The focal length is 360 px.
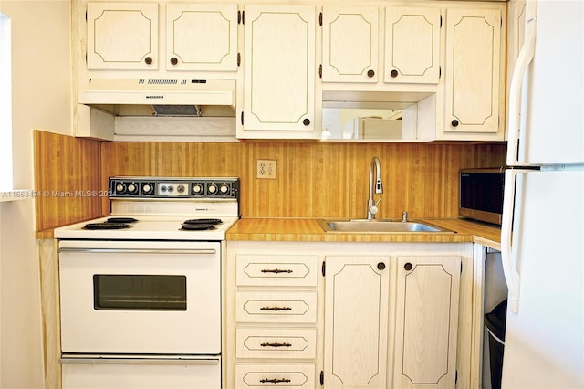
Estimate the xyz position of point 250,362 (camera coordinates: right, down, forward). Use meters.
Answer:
(-0.19, 0.78, 1.67)

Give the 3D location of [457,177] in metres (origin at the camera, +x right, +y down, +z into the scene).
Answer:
(1.03, -0.11, 2.23)

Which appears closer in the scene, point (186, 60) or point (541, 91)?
point (541, 91)

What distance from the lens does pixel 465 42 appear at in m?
1.86

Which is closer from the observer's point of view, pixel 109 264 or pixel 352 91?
pixel 109 264

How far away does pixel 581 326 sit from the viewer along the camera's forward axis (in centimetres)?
88

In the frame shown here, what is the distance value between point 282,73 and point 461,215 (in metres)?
1.37

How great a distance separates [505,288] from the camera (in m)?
1.67

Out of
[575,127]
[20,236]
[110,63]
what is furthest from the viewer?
[110,63]

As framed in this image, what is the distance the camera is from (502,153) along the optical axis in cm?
217

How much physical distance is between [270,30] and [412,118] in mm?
956

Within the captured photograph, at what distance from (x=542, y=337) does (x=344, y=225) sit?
124cm

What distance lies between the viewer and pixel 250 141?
2.15 metres

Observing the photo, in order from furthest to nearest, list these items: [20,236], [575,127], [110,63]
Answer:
1. [110,63]
2. [20,236]
3. [575,127]

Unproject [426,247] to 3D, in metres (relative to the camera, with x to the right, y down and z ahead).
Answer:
(0.62, 0.25, 1.66)

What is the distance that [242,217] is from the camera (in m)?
2.19

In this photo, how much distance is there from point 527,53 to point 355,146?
3.96 ft

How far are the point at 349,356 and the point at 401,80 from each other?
1.39m

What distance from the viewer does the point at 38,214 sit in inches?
64.1

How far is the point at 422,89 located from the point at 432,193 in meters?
0.67

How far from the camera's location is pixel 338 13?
1845 millimetres

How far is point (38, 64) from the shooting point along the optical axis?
1.60m
